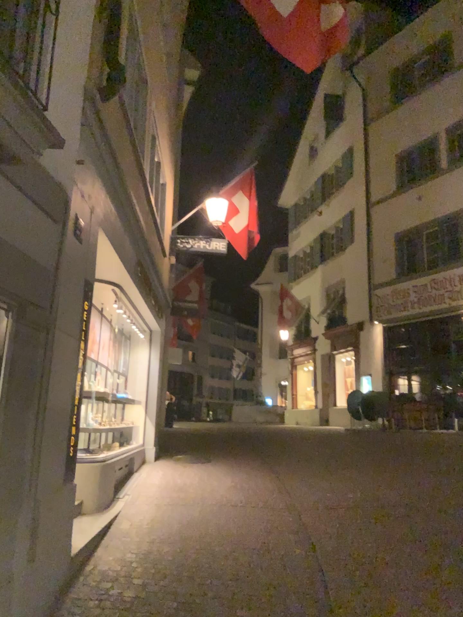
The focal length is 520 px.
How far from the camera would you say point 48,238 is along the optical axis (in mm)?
2998

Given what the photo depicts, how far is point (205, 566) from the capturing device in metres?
3.91

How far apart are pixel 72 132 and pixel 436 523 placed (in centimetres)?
465

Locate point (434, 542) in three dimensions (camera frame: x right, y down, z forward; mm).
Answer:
(1763, 2084, 4465)

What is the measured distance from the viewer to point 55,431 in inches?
127

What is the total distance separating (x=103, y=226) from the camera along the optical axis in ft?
15.2

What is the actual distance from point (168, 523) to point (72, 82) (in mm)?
3854

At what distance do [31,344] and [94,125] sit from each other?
1.92 m

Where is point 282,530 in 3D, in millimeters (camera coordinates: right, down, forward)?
(479, 2120, 4781)

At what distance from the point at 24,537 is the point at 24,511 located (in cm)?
15

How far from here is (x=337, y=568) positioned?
13.1 ft

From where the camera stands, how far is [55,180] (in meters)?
3.05

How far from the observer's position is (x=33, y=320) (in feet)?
9.44

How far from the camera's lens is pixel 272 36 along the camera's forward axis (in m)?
3.86

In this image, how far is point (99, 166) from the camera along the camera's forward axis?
13.7 ft

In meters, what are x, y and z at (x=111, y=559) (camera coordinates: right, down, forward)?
(-0.92, 1.97, 3.95)
